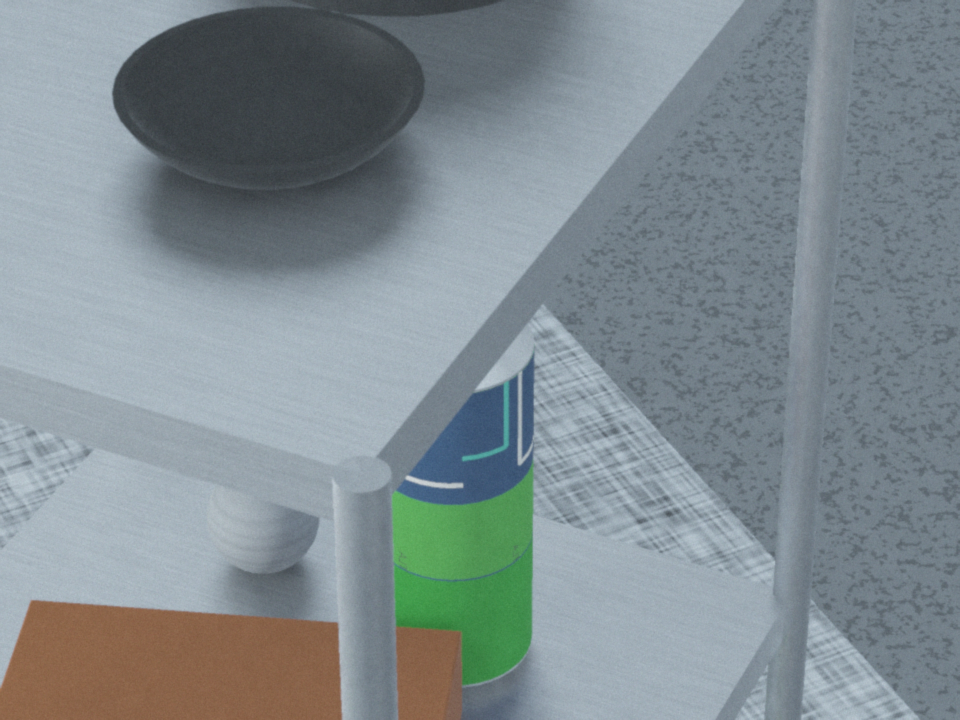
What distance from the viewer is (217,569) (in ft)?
3.681

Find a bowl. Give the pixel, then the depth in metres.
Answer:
[268,95], 0.837 metres

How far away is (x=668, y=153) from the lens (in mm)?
3161

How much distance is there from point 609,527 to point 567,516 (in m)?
0.023

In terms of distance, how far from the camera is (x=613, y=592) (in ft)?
3.646

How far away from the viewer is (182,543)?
1133mm

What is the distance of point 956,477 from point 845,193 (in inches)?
17.58

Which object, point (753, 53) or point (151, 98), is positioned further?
point (753, 53)

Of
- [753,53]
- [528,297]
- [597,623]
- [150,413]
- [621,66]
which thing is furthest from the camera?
[753,53]

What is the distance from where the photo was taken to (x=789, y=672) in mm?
1124

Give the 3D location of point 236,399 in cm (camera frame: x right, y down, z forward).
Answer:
(-5.7, 0.9, 73.8)

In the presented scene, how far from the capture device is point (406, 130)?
83.0cm

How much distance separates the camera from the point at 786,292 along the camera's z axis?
296.9 centimetres

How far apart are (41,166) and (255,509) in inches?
11.71

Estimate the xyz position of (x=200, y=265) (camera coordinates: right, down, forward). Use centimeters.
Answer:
(-6.9, -2.3, 78.1)

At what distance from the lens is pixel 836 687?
1.509 m

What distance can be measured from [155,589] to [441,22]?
314 millimetres

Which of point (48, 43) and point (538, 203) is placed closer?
point (538, 203)
